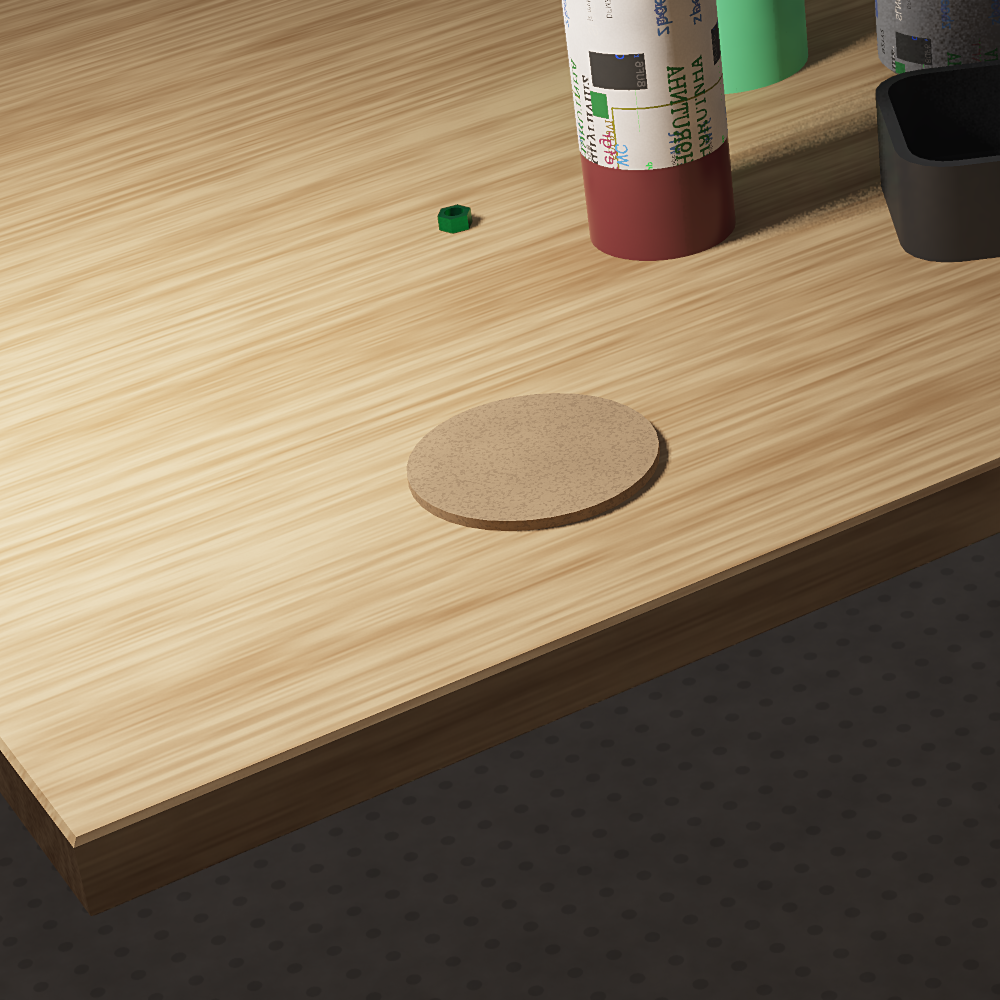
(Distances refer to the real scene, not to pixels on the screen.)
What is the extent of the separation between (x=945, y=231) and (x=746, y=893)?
126.8 cm

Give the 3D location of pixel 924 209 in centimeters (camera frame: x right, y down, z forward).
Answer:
(16.4, -11.2, 111.6)

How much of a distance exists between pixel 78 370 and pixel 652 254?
9.16 inches

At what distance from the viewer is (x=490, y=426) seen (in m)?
1.047

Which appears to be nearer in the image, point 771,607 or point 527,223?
point 771,607

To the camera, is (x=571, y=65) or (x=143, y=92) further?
(x=143, y=92)

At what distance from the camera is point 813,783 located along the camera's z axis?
242.8 centimetres

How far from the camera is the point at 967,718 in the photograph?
2481 millimetres

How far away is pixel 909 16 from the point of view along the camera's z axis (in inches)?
49.41

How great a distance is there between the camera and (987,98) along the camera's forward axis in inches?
46.82

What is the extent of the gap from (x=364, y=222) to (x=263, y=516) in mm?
240

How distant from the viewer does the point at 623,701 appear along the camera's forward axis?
8.422ft

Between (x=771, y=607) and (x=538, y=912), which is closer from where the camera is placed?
(x=771, y=607)

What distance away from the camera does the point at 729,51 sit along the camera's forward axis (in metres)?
1.284

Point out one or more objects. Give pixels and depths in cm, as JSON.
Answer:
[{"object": "nut", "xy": [454, 218], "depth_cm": 119.9}]

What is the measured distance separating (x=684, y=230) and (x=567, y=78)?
20.6 cm

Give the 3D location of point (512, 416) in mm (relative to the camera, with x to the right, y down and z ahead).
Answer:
(5, -30, 1051)

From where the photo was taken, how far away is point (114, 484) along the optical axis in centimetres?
105.2
